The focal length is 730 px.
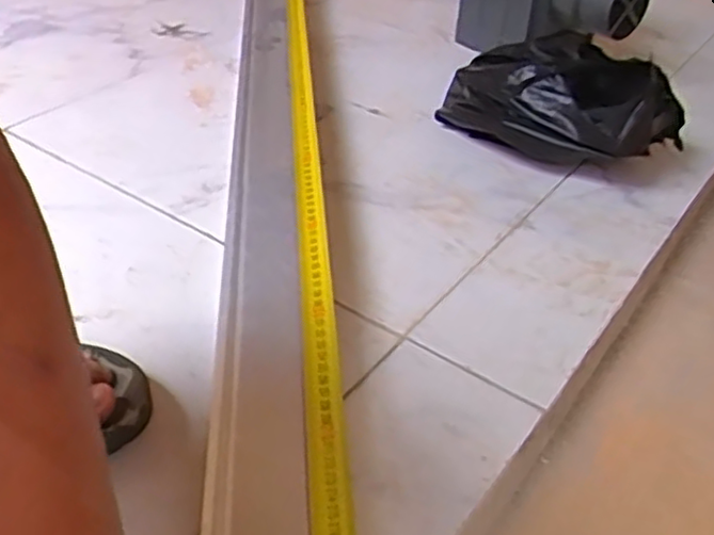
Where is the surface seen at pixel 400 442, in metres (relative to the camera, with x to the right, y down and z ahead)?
(0.027, 0.110, 0.452)

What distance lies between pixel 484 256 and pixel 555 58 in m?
0.218

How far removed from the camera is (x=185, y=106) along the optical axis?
2.641 ft

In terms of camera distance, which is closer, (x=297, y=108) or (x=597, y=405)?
(x=597, y=405)

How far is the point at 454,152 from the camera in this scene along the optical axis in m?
0.727

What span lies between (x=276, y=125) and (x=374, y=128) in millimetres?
137

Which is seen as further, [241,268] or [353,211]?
[353,211]

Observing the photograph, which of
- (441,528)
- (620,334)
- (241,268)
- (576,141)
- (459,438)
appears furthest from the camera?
(576,141)

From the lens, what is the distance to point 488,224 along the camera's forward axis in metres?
0.633

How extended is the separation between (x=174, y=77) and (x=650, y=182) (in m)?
0.531

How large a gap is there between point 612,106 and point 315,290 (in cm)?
34.4

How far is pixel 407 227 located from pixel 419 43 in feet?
1.296

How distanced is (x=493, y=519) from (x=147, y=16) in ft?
2.711

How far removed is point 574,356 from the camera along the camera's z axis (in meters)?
0.505

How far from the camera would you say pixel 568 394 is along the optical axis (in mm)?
494

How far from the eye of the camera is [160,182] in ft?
2.213

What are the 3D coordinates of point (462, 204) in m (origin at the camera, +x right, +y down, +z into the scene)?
(0.095, -0.057, 0.654)

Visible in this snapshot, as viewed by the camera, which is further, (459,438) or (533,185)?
(533,185)

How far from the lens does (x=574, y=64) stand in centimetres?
65.9

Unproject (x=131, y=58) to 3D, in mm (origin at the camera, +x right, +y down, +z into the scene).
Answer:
(-269, -251, 867)

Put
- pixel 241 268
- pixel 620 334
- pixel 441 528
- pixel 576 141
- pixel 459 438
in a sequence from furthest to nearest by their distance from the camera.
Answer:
1. pixel 576 141
2. pixel 620 334
3. pixel 241 268
4. pixel 459 438
5. pixel 441 528

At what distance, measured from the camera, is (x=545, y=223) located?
0.644 m

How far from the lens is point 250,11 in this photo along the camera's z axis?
91.0cm
